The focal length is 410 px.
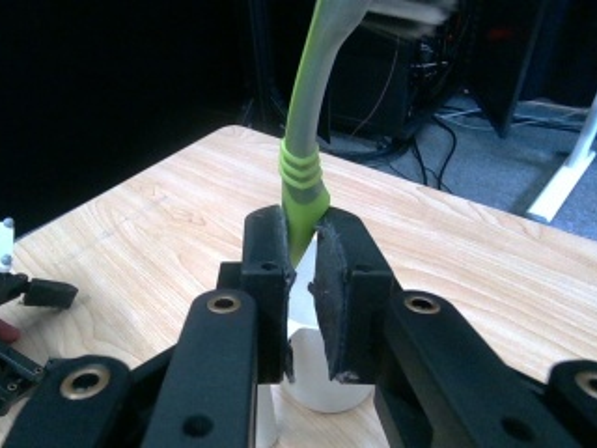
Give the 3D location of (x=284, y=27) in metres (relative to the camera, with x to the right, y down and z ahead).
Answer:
(-0.056, -0.739, 1.519)

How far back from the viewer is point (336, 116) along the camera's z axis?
67.52 inches

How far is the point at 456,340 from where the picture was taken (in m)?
0.065

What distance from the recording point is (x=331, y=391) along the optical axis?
252 mm

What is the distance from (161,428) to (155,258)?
382mm

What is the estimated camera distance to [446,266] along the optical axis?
380mm

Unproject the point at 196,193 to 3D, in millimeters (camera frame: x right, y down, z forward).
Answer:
(-127, -38, 493)

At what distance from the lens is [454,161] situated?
163.2 centimetres

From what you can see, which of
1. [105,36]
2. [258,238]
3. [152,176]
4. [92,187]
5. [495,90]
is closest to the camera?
[258,238]

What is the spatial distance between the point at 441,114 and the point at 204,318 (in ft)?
6.724

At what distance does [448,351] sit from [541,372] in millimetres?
289

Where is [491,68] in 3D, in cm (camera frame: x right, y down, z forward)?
(72.5, -59.1, 160.9)

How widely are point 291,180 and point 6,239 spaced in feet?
0.852

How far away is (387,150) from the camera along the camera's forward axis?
67.18 inches

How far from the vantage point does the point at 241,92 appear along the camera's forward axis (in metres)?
1.517

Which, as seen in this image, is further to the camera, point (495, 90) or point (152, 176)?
point (495, 90)

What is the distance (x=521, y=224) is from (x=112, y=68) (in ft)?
3.297

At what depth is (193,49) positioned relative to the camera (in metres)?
1.246

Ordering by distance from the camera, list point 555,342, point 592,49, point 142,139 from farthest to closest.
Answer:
point 592,49
point 142,139
point 555,342

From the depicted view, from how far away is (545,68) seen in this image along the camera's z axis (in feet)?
6.141

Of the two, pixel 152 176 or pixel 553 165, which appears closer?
pixel 152 176

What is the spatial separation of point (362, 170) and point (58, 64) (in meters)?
0.797

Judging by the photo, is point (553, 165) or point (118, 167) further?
point (553, 165)
